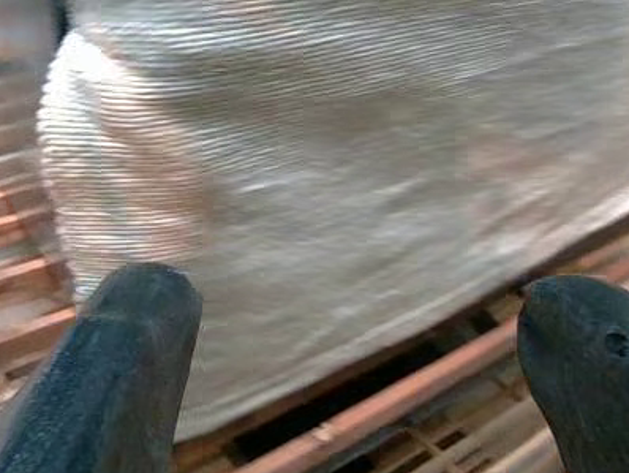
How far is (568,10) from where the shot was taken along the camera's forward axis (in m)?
0.248

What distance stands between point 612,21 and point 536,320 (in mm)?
227

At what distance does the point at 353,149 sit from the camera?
0.214 meters

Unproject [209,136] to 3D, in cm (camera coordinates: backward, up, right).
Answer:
(-18.0, 2.8, -3.0)

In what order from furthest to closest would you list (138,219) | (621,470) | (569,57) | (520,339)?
(569,57) → (138,219) → (520,339) → (621,470)

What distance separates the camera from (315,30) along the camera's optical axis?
0.593ft

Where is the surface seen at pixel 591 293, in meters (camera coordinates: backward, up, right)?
(-0.086, -0.008, 0.038)

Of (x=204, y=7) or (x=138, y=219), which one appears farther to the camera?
(x=138, y=219)

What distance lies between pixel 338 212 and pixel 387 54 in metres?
0.057

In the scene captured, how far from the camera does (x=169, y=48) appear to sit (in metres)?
0.164

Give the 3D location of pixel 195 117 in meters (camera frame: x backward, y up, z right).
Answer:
(-0.175, 0.033, -0.033)

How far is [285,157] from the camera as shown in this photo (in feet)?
0.650

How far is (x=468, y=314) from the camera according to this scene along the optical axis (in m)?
0.346

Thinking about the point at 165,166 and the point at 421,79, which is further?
the point at 421,79

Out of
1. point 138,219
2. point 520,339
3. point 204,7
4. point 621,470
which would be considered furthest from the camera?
point 138,219

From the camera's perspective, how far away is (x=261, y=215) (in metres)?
0.204

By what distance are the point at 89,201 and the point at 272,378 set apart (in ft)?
0.359

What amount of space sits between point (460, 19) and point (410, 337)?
0.167m

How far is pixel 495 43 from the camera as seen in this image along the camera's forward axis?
231 millimetres

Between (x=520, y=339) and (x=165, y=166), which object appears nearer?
(x=520, y=339)

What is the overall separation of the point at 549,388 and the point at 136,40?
0.130 meters

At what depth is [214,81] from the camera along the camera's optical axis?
17.2 cm

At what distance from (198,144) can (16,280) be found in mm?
213
